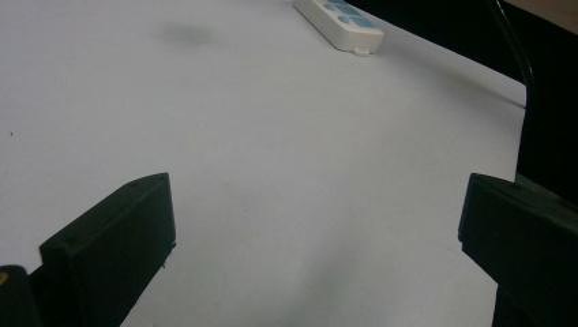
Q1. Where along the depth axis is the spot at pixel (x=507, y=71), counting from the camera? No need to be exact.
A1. About 52 centimetres.

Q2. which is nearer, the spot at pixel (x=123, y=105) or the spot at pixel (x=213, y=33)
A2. The spot at pixel (x=123, y=105).

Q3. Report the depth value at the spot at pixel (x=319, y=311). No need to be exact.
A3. About 14 centimetres.

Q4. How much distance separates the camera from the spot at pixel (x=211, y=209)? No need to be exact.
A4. About 17 centimetres.

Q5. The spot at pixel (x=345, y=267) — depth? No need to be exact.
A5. About 17 centimetres.

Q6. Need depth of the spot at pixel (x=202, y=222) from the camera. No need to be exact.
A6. About 16 centimetres.

